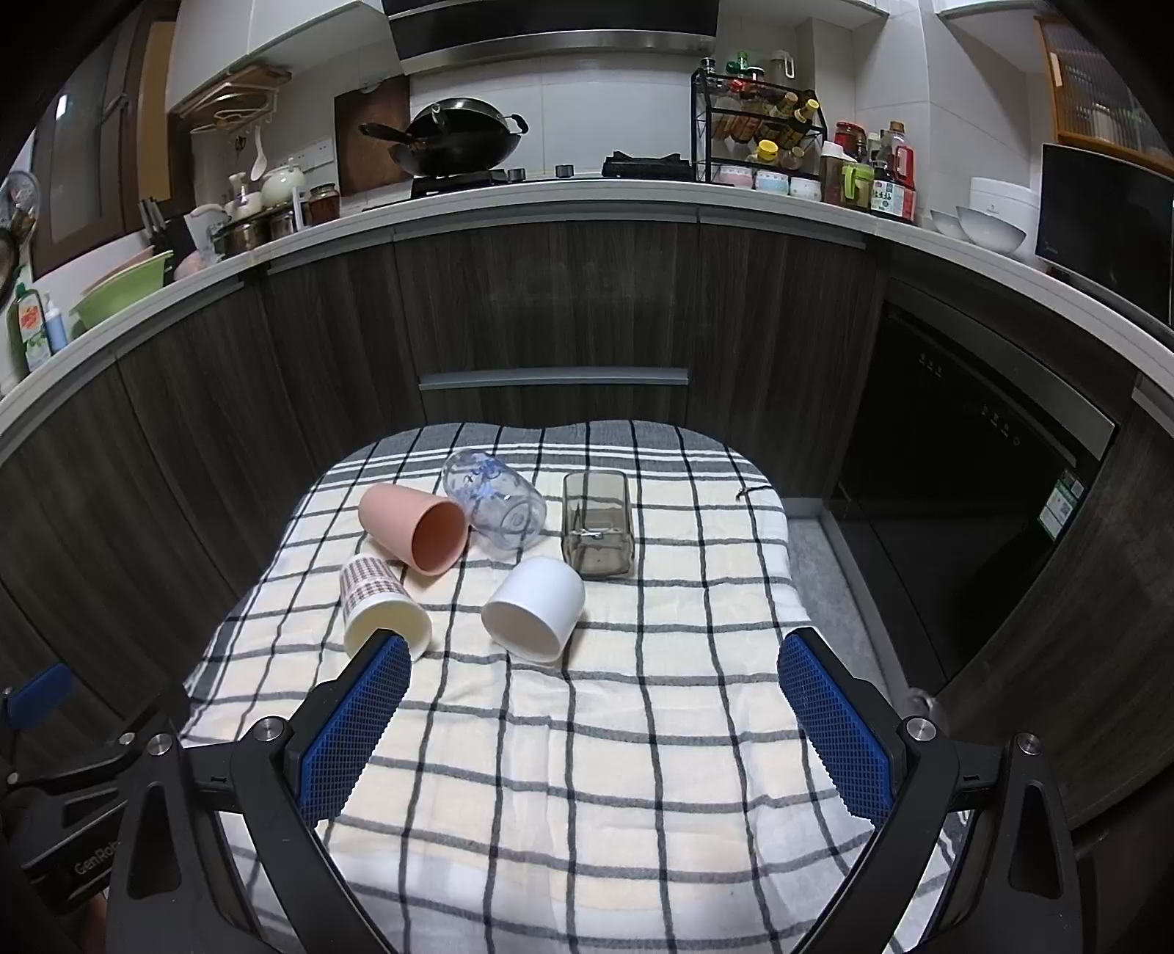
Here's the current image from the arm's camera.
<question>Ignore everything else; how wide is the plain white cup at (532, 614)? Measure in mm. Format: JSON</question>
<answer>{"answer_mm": 62}</answer>
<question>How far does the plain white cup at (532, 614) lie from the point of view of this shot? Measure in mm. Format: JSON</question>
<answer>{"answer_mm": 302}</answer>
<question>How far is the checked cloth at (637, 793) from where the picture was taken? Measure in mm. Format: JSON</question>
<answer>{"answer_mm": 253}</answer>
